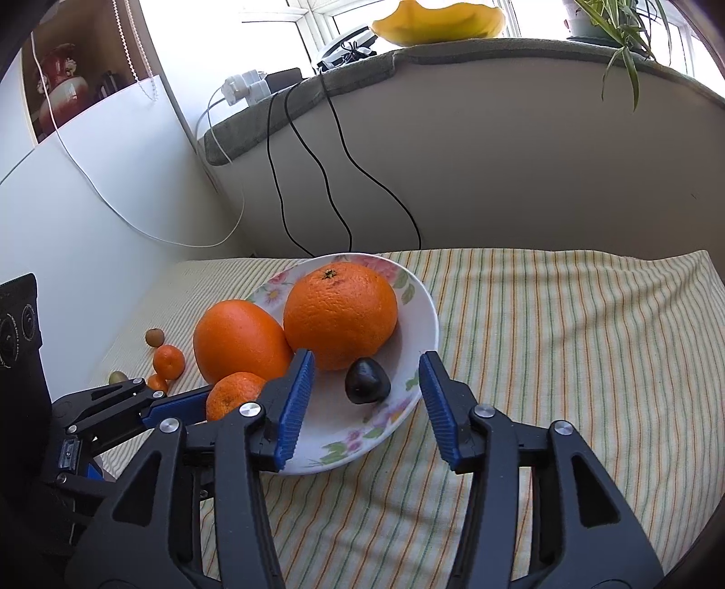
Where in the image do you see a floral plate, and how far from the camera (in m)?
[426,317], 0.164 m

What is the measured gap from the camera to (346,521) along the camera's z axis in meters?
0.111

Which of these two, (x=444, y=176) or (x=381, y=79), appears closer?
(x=381, y=79)

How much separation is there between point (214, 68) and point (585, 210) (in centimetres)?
79.6

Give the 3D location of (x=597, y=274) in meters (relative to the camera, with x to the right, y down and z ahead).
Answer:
(0.184, -0.009, 0.162)

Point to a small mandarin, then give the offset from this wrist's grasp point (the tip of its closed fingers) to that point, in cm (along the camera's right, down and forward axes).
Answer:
(234, 394), offset (-5.9, 1.1, -2.2)

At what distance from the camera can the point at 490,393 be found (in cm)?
14.3

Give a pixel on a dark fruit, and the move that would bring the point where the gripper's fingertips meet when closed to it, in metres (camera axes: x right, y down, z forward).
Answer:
[367,381], offset (0.001, 0.011, 0.004)

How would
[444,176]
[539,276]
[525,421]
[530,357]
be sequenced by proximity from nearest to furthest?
1. [525,421]
2. [530,357]
3. [539,276]
4. [444,176]

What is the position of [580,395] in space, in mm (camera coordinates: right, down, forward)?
(127, 64, 118)

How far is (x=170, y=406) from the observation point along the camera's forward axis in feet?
0.352

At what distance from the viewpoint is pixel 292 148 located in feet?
1.241

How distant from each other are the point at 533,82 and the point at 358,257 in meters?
0.290

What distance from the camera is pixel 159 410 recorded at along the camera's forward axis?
0.103 meters

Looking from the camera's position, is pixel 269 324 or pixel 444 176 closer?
pixel 269 324

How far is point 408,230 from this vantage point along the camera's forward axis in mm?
442

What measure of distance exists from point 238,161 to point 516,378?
20.63 inches

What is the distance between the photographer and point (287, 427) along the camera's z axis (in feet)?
0.239

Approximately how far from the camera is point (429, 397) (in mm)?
97

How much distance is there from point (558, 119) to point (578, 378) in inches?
11.48
